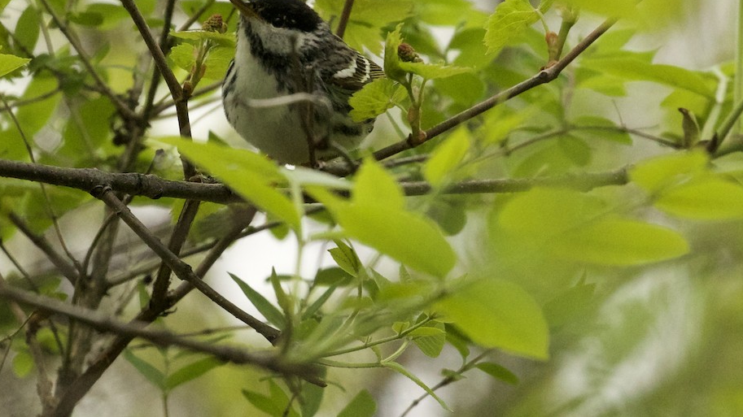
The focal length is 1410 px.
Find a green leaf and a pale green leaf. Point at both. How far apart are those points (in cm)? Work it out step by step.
Green leaf: at (584, 230), depth ≈ 37.6 cm
Pale green leaf: at (389, 223), depth ≈ 37.5 cm
Difference across the image ≈ 5.2 cm
Depth difference = 37.6 − 37.5 = 0.1 cm
Total distance = √(difference across the image² + depth difference²) = √(5.2² + 0.1²) = 5.2 cm
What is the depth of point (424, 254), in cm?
38.0
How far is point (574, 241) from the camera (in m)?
0.38
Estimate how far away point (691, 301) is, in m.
0.50
